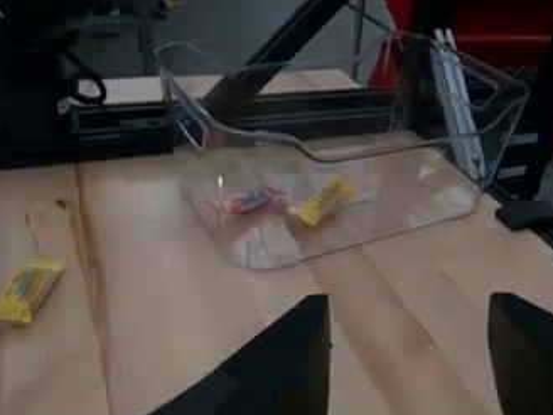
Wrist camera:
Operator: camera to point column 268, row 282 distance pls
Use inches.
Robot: 14.3 in
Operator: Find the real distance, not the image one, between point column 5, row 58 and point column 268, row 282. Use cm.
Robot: 25.0 cm
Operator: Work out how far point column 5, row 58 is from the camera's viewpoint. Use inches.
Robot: 16.6 in
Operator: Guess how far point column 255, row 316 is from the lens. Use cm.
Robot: 33.7 cm
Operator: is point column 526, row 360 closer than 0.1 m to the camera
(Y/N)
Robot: Y
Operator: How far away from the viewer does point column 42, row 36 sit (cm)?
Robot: 41.7 cm
